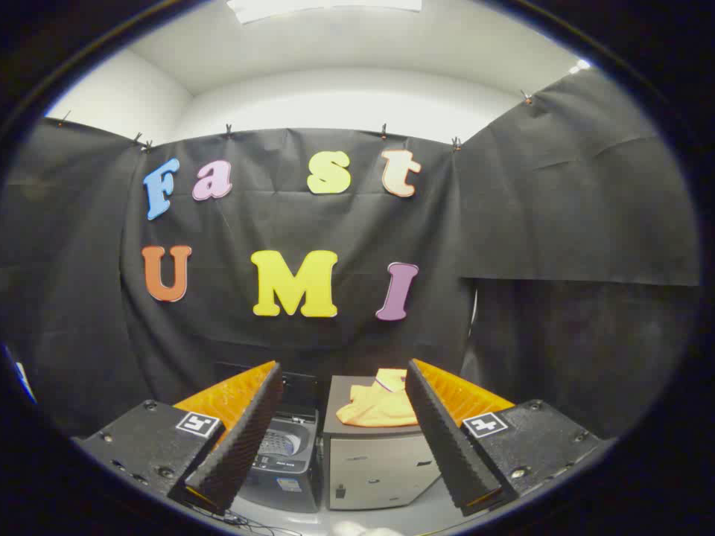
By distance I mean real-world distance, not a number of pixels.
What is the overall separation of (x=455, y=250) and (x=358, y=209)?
1.589 ft

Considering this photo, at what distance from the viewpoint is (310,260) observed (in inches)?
37.96

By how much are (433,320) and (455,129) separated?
1222 millimetres

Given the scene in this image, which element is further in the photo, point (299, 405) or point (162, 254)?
point (162, 254)

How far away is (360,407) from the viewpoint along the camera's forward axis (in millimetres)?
503

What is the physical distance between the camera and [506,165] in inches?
28.22

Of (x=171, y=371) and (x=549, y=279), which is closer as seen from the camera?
(x=549, y=279)

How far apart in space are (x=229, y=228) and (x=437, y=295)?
38.40 inches

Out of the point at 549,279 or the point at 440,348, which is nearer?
the point at 549,279

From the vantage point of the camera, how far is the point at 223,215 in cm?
92.6

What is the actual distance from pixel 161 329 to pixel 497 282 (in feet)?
5.233

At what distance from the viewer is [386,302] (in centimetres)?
101.0

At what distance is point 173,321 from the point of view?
88.7 centimetres

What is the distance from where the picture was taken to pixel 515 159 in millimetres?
653

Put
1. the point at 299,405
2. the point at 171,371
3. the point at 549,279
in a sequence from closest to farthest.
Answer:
1. the point at 549,279
2. the point at 299,405
3. the point at 171,371

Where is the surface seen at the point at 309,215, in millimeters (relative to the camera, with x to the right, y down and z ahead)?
(-200, -254, 974)

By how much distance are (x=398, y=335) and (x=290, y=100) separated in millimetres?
1533

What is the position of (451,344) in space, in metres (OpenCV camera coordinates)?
(0.437, 0.401, 0.995)

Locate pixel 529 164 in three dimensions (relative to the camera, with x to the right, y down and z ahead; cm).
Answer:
(60.5, -41.2, 59.0)

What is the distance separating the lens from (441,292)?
3.342 feet

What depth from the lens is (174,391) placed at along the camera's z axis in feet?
2.833

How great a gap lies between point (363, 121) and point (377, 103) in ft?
0.673

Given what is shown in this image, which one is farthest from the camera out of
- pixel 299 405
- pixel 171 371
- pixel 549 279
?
pixel 171 371
